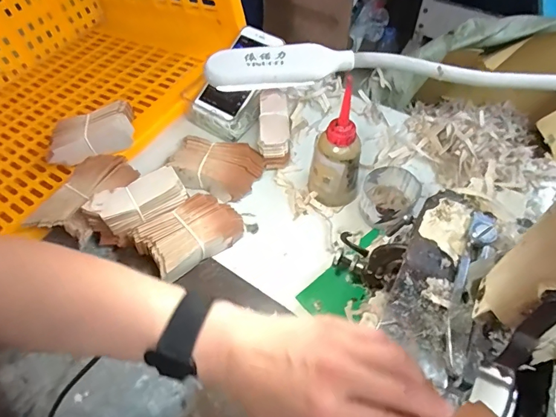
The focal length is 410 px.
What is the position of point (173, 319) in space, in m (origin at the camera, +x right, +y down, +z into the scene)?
(-0.069, 0.073, 0.273)

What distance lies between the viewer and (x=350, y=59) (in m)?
0.24

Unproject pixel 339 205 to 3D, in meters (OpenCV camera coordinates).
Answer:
(0.083, -0.004, 0.554)

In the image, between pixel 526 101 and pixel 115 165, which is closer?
pixel 115 165

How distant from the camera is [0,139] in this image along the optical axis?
654 millimetres

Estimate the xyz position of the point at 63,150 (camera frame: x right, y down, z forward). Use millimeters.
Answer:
(-284, -77, 548)

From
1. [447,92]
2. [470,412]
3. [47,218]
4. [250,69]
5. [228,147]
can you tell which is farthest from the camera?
[447,92]

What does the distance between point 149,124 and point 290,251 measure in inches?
11.70

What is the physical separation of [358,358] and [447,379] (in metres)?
0.09

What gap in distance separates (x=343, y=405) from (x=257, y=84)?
0.20 m

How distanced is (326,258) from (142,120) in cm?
34.9

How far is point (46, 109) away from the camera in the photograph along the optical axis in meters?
0.70

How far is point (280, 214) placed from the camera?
55.0 centimetres

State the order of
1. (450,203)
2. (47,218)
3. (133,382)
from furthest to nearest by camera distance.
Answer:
(47,218)
(133,382)
(450,203)

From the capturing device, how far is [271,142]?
1.764 feet

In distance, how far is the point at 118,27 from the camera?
0.84 m

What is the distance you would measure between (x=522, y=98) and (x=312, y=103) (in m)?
0.84

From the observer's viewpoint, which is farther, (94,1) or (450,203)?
(94,1)

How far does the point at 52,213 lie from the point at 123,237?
0.283 feet

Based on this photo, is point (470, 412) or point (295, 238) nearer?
point (470, 412)

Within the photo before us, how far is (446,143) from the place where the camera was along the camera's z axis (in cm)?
59.5

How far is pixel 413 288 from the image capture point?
35.1 cm

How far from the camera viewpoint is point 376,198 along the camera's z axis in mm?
552
